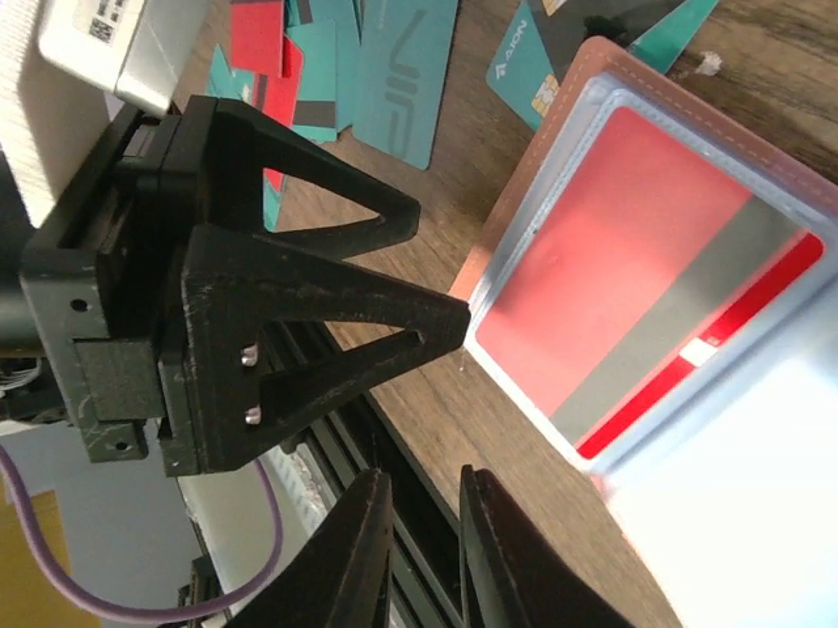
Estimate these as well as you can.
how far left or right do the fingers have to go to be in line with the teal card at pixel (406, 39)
0.3 inches to the left

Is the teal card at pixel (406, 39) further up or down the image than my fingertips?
Up

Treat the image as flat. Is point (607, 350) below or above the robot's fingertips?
Above

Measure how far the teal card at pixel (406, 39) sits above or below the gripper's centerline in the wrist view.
3.3 inches up

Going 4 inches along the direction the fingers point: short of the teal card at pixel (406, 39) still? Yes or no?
Yes

